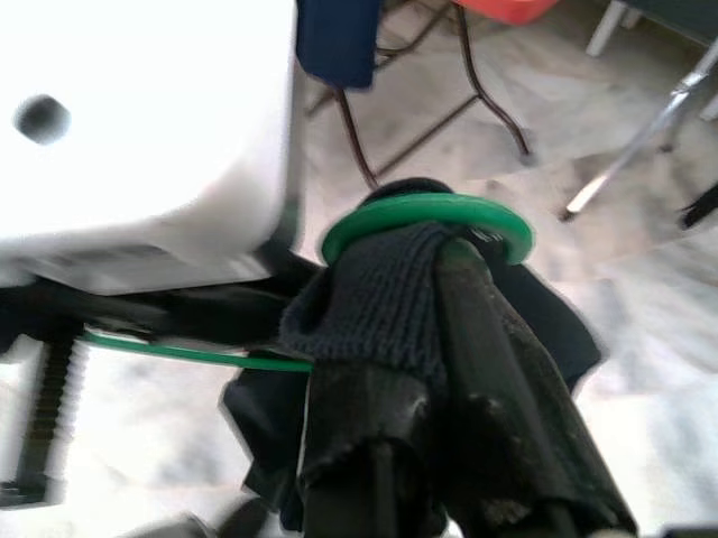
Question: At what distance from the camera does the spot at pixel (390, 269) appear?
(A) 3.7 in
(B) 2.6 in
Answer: (B)

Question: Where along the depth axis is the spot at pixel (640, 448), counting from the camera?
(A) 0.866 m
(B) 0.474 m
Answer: (A)

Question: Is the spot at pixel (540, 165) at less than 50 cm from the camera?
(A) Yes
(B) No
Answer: (B)

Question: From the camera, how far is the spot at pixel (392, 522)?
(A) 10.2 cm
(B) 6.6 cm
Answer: (B)

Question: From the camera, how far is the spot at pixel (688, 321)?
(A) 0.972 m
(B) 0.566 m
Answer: (A)

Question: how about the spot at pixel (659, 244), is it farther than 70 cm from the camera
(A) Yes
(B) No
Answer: (A)

